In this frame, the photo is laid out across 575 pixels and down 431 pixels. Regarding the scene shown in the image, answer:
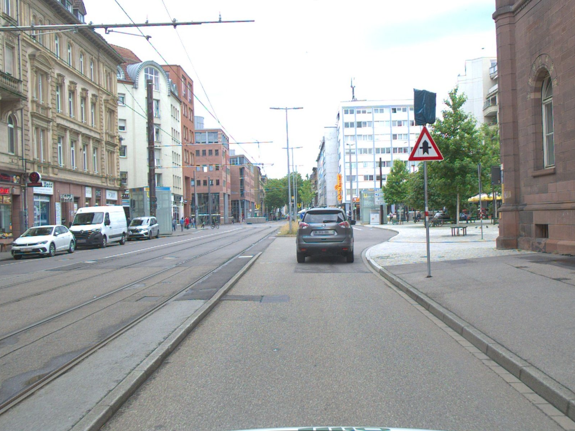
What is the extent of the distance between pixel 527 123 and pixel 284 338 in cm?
1304

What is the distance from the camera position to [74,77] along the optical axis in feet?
145

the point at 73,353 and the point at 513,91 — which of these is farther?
the point at 513,91

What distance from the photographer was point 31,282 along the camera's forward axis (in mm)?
14699

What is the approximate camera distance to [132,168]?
230ft

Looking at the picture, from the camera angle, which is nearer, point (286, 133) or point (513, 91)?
point (513, 91)

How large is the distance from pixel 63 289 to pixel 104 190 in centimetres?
3832

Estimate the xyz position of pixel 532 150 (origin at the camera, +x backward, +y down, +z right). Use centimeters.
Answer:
(-1691, -184, 728)

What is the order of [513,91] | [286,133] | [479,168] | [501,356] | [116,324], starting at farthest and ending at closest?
[286,133] → [479,168] → [513,91] → [116,324] → [501,356]

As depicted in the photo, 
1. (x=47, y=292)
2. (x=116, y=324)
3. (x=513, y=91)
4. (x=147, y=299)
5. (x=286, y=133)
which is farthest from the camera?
(x=286, y=133)

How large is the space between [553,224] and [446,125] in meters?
16.7

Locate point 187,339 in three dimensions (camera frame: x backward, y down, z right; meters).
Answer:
(-7.23, 1.46, -1.23)

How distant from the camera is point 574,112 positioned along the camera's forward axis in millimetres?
14298

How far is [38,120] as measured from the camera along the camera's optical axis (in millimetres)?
37566

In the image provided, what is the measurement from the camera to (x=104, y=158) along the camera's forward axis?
1963 inches

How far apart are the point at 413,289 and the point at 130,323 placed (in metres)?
5.37

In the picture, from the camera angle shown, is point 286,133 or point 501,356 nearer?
point 501,356

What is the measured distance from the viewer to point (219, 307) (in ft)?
31.9

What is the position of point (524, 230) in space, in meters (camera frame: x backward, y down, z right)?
(-17.30, 0.42, 7.20)

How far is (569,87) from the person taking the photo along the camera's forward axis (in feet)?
47.7

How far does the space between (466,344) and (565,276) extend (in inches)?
179

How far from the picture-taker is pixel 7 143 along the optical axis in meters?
33.8

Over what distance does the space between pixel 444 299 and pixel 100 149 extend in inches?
1732
